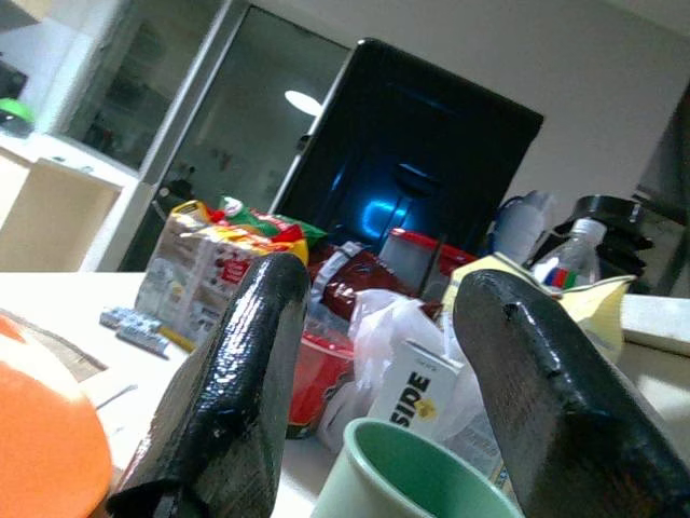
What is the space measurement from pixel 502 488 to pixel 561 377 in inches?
12.41

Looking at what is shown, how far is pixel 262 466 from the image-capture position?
63 mm

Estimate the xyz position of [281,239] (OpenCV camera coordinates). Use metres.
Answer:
(-0.067, -0.016, 0.469)

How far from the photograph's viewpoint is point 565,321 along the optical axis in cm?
7.1

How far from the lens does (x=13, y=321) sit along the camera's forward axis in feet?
1.036

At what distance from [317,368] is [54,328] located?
0.209m

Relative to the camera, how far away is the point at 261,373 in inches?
2.40

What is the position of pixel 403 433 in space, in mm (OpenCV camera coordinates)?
(31, 94, 228)

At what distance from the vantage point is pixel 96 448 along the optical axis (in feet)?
0.703

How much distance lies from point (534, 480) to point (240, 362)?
0.159 feet

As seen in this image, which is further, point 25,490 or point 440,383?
point 440,383

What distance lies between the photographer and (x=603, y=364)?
63 mm

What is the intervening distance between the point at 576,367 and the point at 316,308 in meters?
0.407

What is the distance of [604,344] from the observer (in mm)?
336

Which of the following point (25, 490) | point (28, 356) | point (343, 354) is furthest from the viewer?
point (343, 354)

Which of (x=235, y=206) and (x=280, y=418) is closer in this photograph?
(x=280, y=418)

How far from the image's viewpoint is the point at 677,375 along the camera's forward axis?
362 millimetres

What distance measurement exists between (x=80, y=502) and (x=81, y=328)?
0.712 ft

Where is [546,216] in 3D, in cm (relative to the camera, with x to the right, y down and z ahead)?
(28.8, -5.4, 61.9)

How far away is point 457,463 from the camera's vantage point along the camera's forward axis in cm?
22.2

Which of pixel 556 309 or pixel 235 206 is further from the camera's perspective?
pixel 235 206

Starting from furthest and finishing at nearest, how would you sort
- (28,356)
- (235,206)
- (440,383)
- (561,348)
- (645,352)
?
(235,206), (645,352), (440,383), (28,356), (561,348)

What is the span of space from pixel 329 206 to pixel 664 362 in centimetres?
42.0
